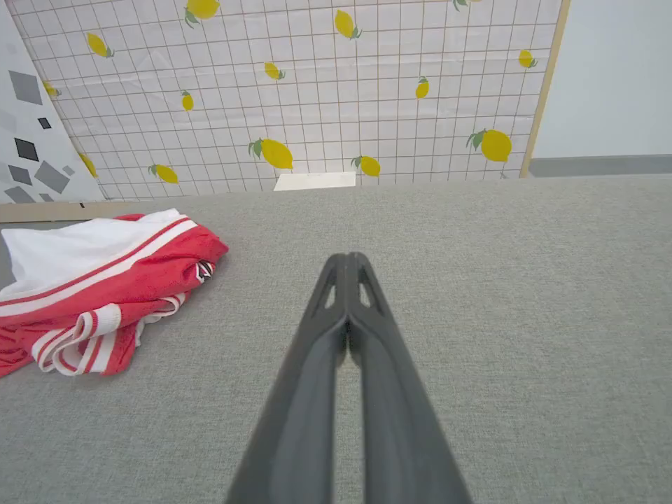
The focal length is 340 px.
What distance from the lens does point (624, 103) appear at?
3.221 ft

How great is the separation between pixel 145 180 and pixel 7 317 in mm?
869

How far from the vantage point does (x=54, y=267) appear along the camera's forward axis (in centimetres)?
24.8

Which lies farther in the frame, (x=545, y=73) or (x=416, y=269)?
(x=545, y=73)

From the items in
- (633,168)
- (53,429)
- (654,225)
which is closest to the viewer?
(53,429)

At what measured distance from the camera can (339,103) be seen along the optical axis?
33.04 inches

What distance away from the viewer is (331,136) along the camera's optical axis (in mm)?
897

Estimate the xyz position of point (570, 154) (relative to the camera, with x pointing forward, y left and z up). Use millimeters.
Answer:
(1093, -768, 321)

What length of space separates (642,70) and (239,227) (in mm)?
1227

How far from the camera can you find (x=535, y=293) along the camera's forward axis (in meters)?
0.268

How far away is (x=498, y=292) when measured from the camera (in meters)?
0.272

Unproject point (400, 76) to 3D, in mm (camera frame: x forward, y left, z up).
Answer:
(795, -152, 418)

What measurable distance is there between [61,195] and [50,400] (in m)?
1.091

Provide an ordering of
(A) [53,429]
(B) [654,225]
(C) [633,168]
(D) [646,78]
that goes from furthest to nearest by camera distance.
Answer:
(C) [633,168] > (D) [646,78] > (B) [654,225] > (A) [53,429]

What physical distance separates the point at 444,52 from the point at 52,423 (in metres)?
0.895

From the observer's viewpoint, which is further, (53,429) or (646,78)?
(646,78)

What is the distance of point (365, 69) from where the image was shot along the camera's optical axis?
2.587ft

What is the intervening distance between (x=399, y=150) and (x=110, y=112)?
773 millimetres

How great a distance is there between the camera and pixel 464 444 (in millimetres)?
193

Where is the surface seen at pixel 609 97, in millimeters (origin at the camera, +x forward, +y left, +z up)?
(974, -813, 460)

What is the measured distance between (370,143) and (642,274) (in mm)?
718

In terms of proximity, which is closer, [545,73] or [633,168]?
[545,73]

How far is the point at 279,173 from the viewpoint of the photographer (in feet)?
3.188
